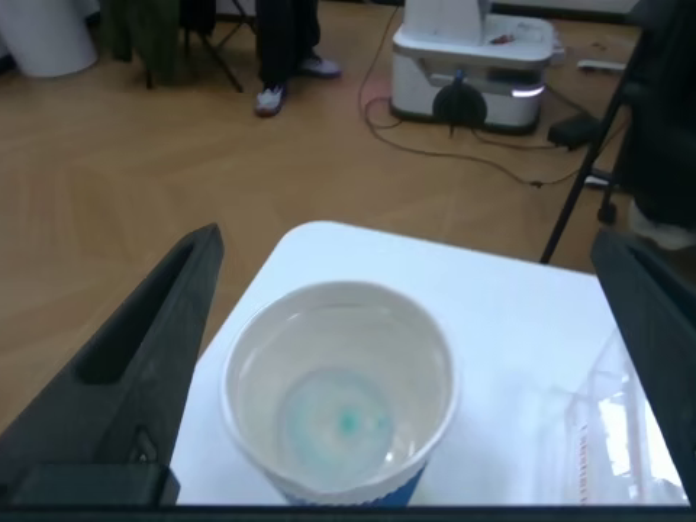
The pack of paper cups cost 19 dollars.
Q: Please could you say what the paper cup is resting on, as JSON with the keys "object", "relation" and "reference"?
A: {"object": "paper cup", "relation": "on", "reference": "white surface"}
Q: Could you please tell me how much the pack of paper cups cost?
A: The pack of paper cups cost 19 dollars.
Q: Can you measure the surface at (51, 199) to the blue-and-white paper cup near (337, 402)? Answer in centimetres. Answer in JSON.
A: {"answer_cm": 176}
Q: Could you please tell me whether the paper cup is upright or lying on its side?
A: The paper cup is upright.
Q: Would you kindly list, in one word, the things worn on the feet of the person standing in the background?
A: Shoes
